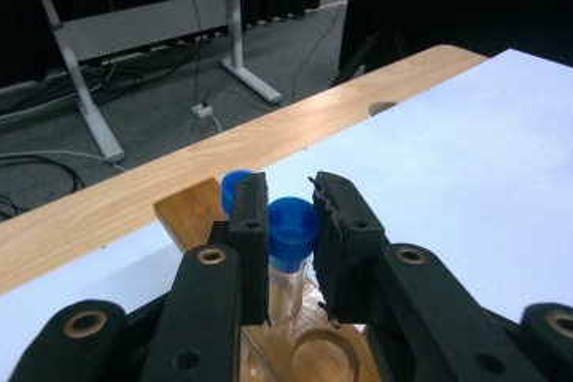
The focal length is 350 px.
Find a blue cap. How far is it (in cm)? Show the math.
Location: (292, 210)
Endpoints: (293, 198), (293, 271)
Size in the image = 271 - 198 = 73 px
Physical size: about 2.0 cm
Depth = focal length * physical size / size in the image = 350 * 2.0 / 73 = 9.6 cm
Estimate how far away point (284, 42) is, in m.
2.074
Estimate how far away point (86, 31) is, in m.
1.334
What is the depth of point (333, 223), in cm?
8.1
